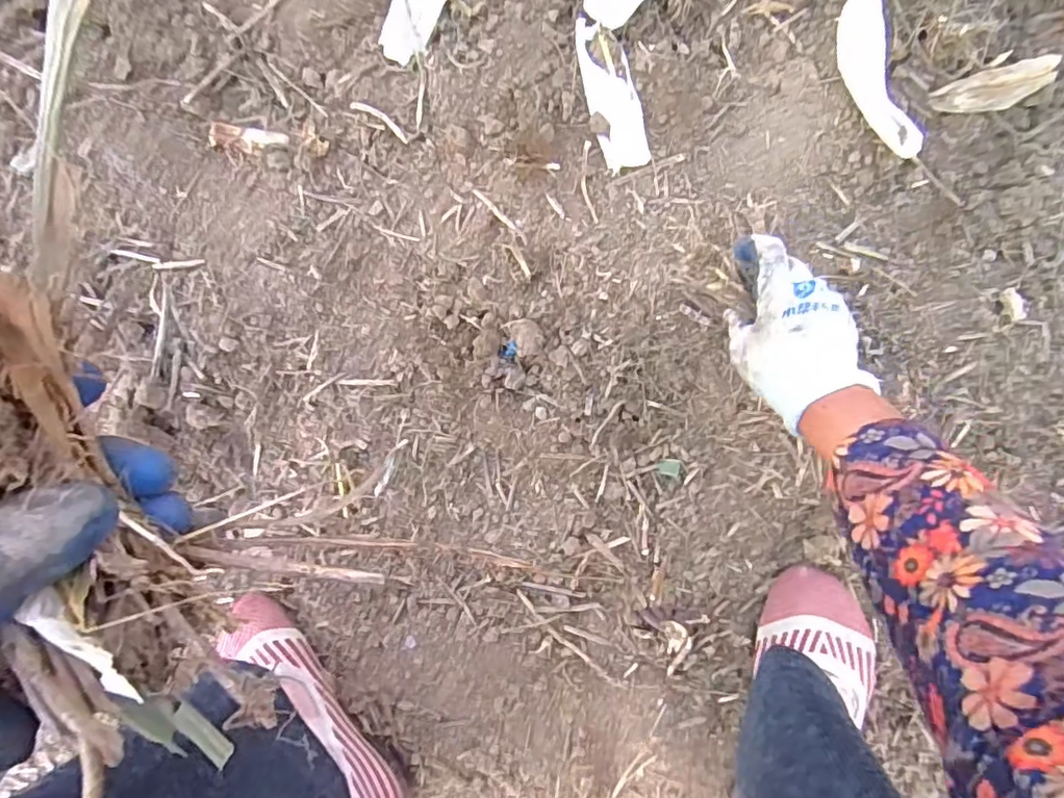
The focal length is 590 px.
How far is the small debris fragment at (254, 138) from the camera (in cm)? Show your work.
Endpoints: (208, 131), (289, 144)
Actual size: about 6.9 cm
Size in pixels = sqrt((289 - 208)^2 + (144 - 131)^2) = 82 px
Distance from the camera = focal length * actual size / size in pixels = 590 * 6.9 / 82 = 49.6 cm
